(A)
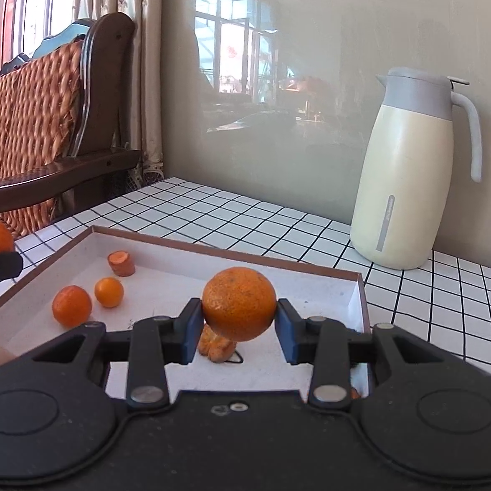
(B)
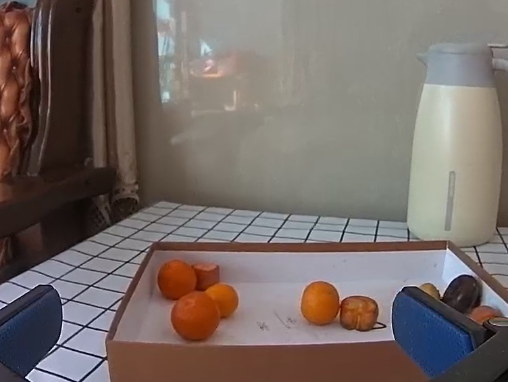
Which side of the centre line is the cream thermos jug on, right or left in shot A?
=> right
